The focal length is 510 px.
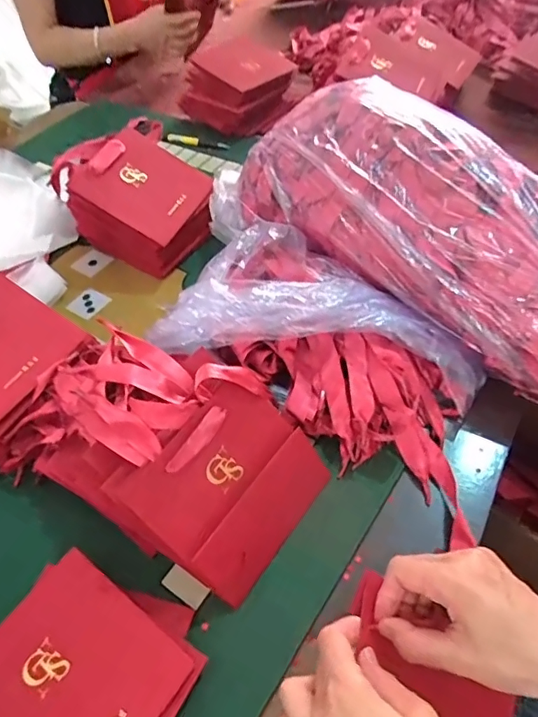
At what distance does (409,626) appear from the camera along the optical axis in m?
0.336

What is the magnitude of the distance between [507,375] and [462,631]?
0.244 m

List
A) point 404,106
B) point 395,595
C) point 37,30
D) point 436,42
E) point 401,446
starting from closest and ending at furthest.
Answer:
point 395,595, point 401,446, point 404,106, point 436,42, point 37,30

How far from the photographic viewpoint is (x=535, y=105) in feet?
2.679

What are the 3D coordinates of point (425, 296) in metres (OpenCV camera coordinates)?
(0.154, -0.061, 0.501)

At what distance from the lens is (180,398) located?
0.427m

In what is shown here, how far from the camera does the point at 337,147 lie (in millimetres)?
566

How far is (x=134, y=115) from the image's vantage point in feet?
3.091

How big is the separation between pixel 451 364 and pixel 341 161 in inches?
9.88

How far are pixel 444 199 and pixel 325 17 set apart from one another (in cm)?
105.0

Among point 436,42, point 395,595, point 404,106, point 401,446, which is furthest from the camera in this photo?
point 436,42

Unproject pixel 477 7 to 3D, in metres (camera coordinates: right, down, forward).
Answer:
(0.421, -0.707, 1.023)

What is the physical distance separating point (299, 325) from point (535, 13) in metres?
0.959

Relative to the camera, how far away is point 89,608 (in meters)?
0.393

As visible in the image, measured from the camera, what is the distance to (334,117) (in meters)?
0.594

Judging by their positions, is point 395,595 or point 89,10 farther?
point 89,10

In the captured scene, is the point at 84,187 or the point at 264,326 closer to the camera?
the point at 264,326

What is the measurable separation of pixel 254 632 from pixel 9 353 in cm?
35.1

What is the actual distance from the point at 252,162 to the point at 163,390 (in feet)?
1.129

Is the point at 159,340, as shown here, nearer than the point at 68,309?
Yes

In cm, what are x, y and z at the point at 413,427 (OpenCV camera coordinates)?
(13.2, 6.3, 46.5)

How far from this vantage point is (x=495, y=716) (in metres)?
0.359

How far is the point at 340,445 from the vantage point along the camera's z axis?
479 millimetres
